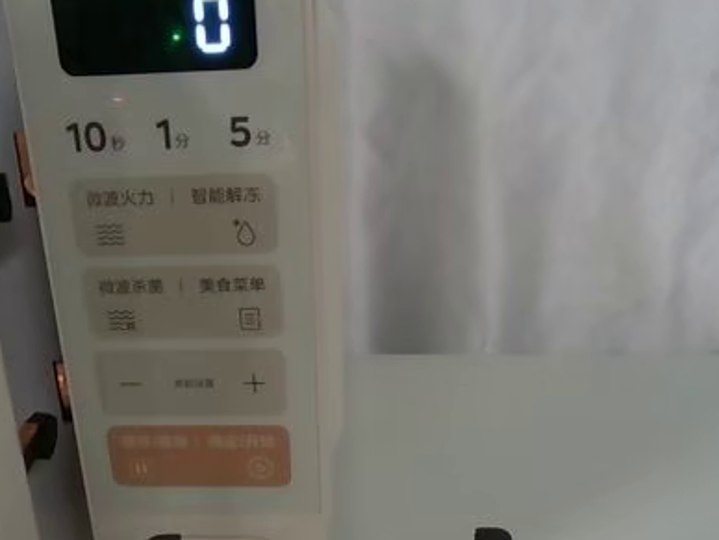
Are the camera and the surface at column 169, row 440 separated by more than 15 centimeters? yes
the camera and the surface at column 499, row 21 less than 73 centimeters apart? yes
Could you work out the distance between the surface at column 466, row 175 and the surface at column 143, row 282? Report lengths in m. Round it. 0.37
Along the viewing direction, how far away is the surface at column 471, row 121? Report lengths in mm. 534
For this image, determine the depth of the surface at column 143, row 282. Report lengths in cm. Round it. 21
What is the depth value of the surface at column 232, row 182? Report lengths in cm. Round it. 20
